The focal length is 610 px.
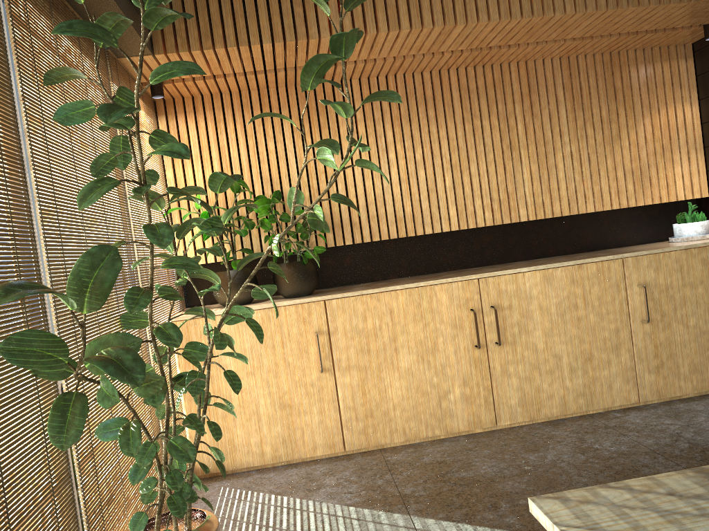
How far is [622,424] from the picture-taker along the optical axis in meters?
4.70

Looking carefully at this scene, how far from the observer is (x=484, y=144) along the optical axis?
217 inches

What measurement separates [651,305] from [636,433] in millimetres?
1134

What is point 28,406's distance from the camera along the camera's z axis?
7.01 feet

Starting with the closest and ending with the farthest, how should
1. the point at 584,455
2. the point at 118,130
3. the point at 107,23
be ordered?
the point at 107,23 → the point at 118,130 → the point at 584,455

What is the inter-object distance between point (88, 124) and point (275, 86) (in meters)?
2.45

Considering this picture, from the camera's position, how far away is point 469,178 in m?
5.48

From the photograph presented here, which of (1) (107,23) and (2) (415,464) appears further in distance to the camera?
(2) (415,464)

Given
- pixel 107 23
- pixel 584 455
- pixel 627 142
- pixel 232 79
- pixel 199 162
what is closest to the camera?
pixel 107 23

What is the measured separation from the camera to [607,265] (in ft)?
16.4

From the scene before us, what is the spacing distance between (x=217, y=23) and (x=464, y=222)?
2.65 metres

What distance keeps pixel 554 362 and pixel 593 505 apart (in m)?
3.62

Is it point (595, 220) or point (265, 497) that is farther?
point (595, 220)

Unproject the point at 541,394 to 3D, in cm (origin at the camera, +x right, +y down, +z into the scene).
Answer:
(151, 104, 496)

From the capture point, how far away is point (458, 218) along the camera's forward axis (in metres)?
5.54

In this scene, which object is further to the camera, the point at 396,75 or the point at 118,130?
the point at 396,75

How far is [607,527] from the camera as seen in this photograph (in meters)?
1.39

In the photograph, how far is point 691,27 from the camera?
521 cm

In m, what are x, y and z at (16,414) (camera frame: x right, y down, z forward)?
(-1.13, 0.50, 2.04)

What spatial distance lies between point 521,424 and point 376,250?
195 centimetres

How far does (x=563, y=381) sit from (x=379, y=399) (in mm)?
1513

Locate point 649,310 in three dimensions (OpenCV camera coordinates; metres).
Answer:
(2.42, 0.37, 5.04)

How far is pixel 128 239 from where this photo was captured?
3766 mm
